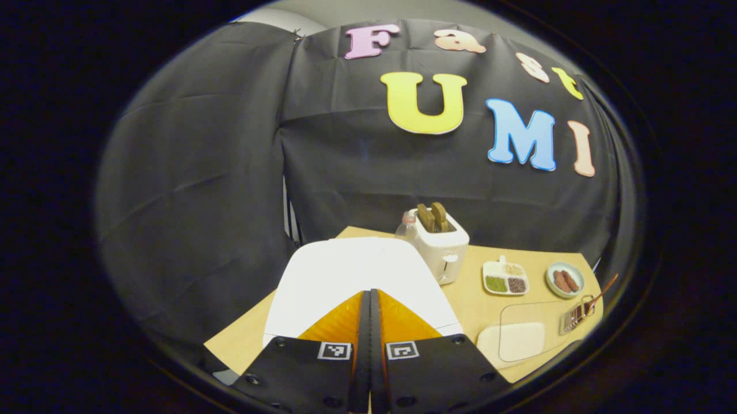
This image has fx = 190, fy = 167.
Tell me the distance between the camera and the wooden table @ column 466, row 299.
around 39.4 centimeters
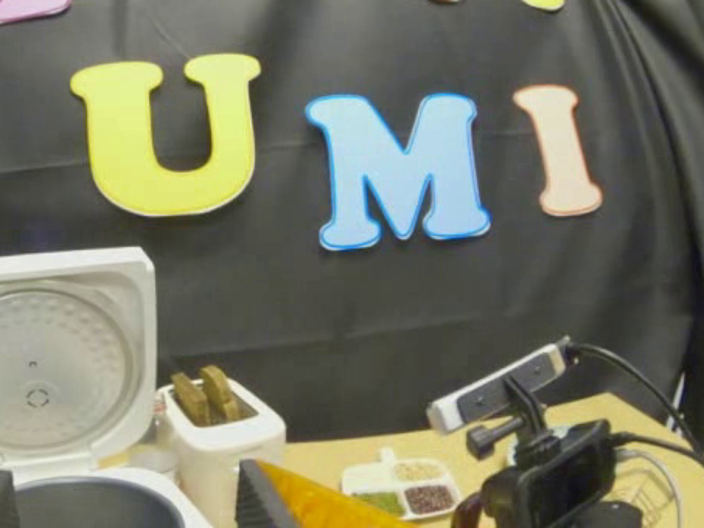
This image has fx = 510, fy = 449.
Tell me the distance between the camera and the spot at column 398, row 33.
around 97.0 centimeters
